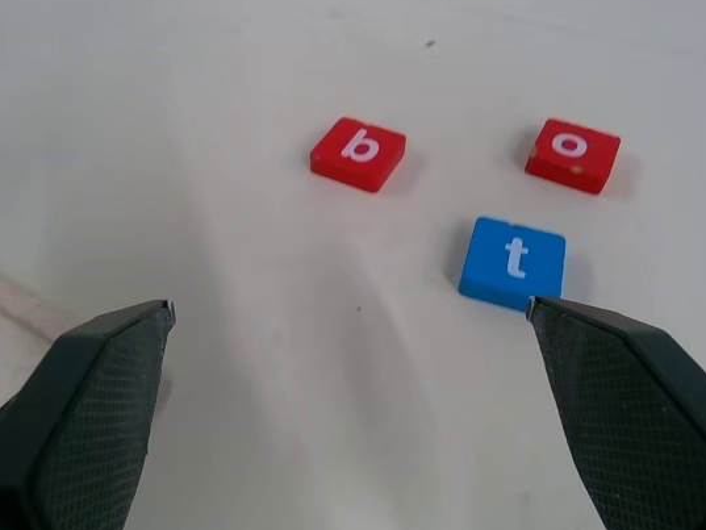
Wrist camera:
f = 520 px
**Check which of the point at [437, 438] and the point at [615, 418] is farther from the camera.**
the point at [437, 438]

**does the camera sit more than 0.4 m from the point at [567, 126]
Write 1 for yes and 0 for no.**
0

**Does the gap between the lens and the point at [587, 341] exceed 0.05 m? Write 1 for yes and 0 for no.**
1

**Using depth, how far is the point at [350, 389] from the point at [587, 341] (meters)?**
0.091 m

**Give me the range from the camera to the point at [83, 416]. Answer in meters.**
0.064 m

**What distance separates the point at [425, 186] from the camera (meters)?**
0.221 m

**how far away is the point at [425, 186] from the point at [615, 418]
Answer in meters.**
0.156 m

